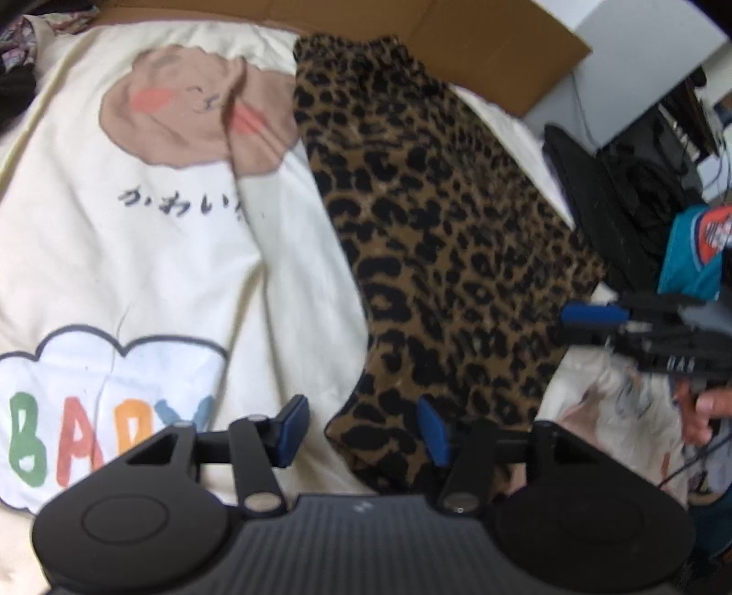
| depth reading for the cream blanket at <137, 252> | 142 mm |
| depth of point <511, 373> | 209 mm |
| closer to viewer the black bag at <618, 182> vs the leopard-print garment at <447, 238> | The leopard-print garment |
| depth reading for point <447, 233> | 224 mm |
